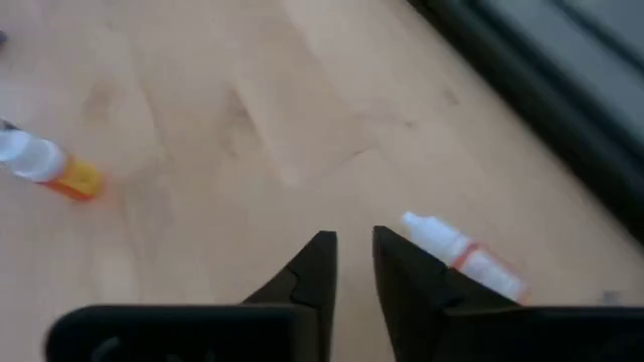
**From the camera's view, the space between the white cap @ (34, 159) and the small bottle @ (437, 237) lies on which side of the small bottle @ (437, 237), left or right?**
Left

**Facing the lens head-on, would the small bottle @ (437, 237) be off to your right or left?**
Left

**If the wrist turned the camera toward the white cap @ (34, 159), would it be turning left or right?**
Left

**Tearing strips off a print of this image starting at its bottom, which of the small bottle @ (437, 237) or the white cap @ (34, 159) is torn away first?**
The small bottle

